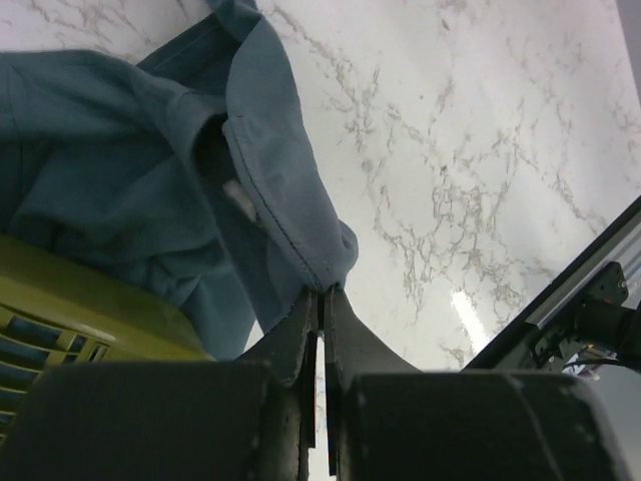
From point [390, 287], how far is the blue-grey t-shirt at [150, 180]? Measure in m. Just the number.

0.260

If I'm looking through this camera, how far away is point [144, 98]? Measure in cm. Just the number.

27.0

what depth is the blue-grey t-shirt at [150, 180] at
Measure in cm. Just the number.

28.0

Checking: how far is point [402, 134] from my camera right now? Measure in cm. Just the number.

40.6

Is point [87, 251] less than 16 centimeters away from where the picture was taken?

no

